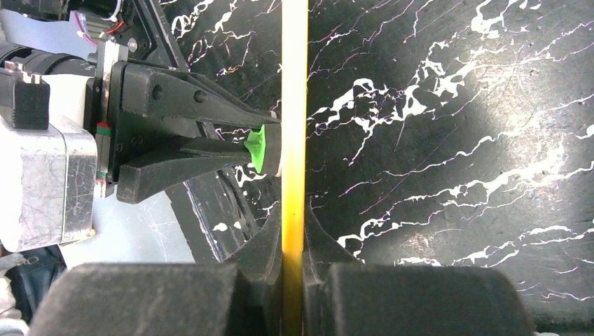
Seen from the camera, the spot at pixel [95, 95] lies at a depth of 0.146 m.
In this photo, of the spot at pixel [498, 91] and the spot at pixel [139, 103], the more distant one is the spot at pixel [498, 91].
Measured in 3D, the distance from the spot at pixel [494, 231] to the spot at pixel [139, 103] is 0.301 m.
In this image, the depth of the spot at pixel [515, 53] is roughly 0.242 m.
Between the spot at pixel [140, 32] and the spot at pixel [534, 297], the one closer to the camera is the spot at pixel [534, 297].
The camera is separated from the spot at pixel [494, 231] by 0.275 m.
